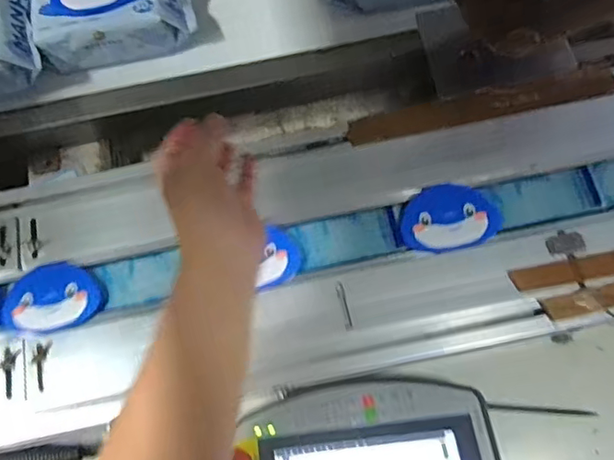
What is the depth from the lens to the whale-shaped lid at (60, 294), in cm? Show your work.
Edges: (0, 317), (106, 291)
Physical span across the view ≈ 10.9 cm
Span in the image = √((106 - 0)² + (317 - 291)²) = 109 px
Focal length ≈ 560 px
Distance = focal length × physical span / span in the image = 560 × 10.9 / 109 = 56.0 cm
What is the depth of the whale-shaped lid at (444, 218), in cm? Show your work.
Edges: (398, 226), (499, 208)
Physical span across the view ≈ 10.1 cm
Span in the image = √((499 - 398)² + (226 - 208)²) = 103 px
Distance = focal length × physical span / span in the image = 560 × 10.1 / 103 = 54.9 cm
